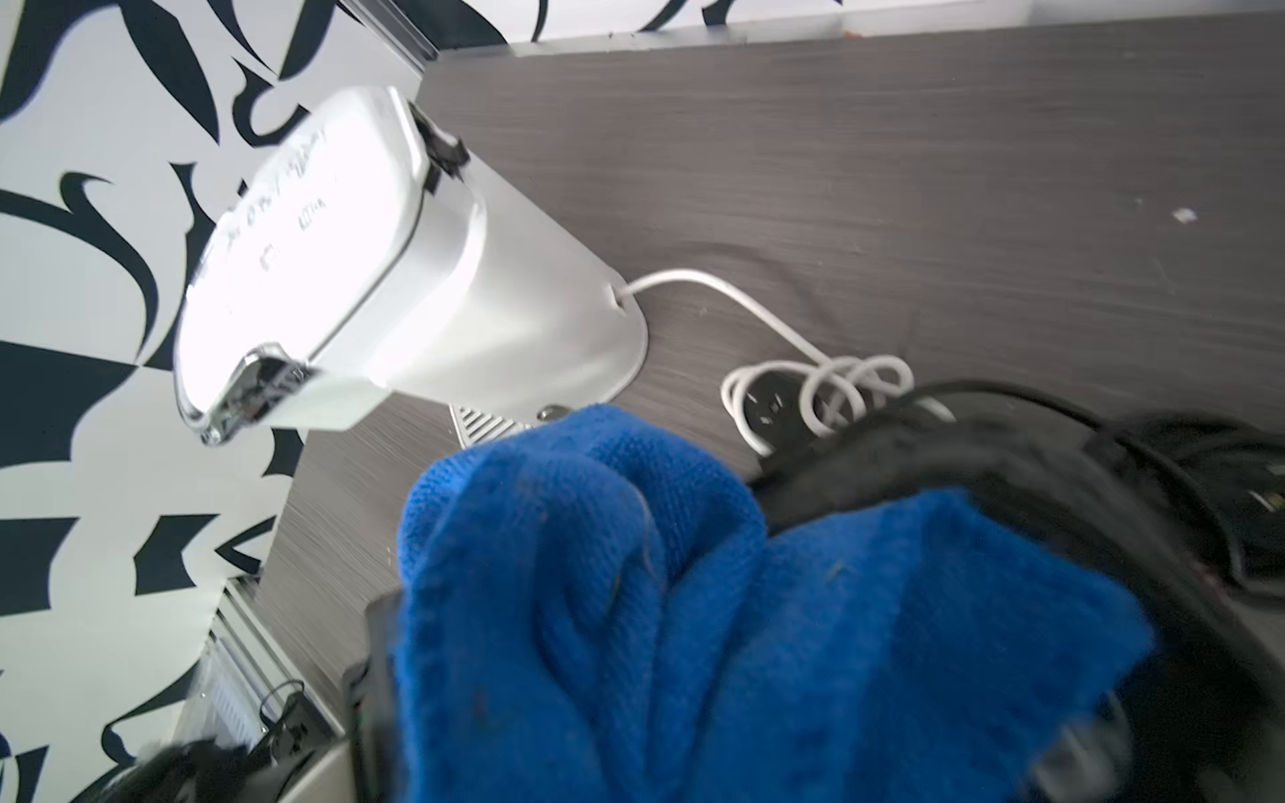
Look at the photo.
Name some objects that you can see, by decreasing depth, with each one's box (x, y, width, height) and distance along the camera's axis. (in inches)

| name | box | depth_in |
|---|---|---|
| white power cable | [622, 269, 331, 187] | 11.3 |
| white coffee machine | [174, 88, 473, 357] | 7.3 |

